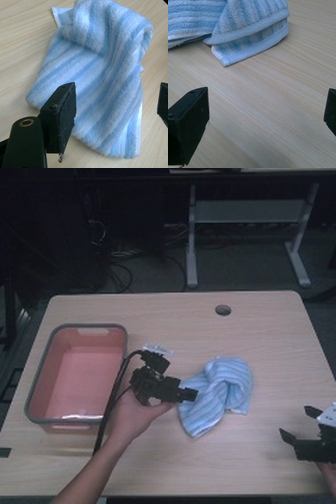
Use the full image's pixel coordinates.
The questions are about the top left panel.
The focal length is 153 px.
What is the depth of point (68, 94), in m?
0.087
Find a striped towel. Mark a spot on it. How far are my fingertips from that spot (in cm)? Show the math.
Where the fingertips would meet: at (117, 94), depth ≈ 11.4 cm
Striped towel: at (106, 70), depth ≈ 17.0 cm
Ahead = object depth - fingertip depth = 17.0 - 11.4 = 5.6 cm
Right of the fingertips ≈ -0.7 cm
Down from the fingertips ≈ -2.3 cm
Straight-line distance = sqrt(ahead^2 + right^2 + down^2) = sqrt(5.6^2 + (-0.7)^2 + (-2.3)^2) = 6.1 cm
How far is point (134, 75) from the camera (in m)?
0.145
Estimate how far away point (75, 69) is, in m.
0.176
